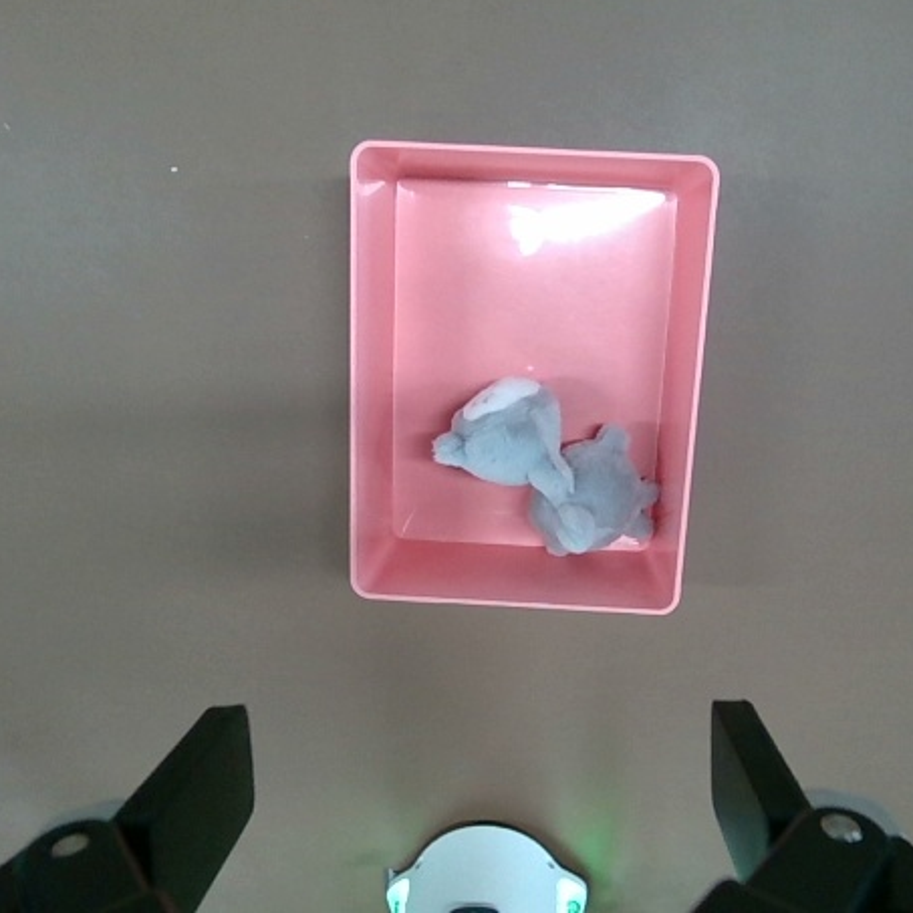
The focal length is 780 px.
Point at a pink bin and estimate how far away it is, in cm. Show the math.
Pixel: (531, 160)
Opposite edges: (351, 369), (699, 386)
Span in pixels = √((699 − 351)² + (386 − 369)²) = 348 px
True span ≈ 24.8 cm
Distance = focal length × true span / span in pixels = 780 × 24.8 / 348 = 55.6 cm
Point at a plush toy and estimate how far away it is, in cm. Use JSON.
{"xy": [551, 466], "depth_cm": 57.1}
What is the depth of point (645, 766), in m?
0.71
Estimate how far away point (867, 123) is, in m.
0.59
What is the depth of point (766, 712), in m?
0.70
